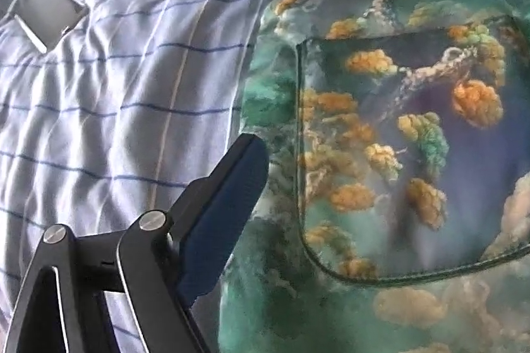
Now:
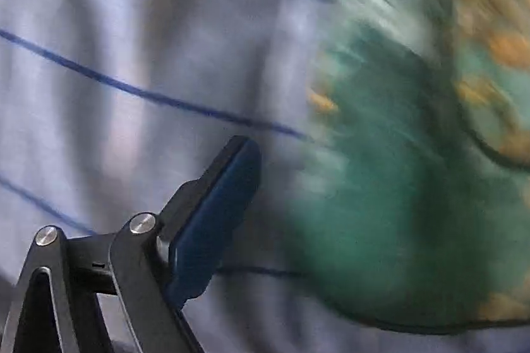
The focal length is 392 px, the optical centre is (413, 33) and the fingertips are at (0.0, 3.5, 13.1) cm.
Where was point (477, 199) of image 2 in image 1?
[328, 307]
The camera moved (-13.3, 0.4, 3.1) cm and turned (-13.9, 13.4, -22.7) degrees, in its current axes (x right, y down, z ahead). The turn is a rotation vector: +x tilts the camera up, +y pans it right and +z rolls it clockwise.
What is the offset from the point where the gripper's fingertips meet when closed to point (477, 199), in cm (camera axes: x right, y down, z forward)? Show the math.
Same point in image 1: (328, 307)
Lens distortion: too large to triangulate
Estimated depth ≈ 10.9 cm
Right of the camera ≈ 1.9 cm
Down from the camera ≈ 5.0 cm
From the fingertips = (right, down, depth) - fingertips = (1.9, 5.0, 10.9) - (0.0, 3.5, 13.1) = (1.9, 1.5, -2.2) cm
Between the fingers? yes
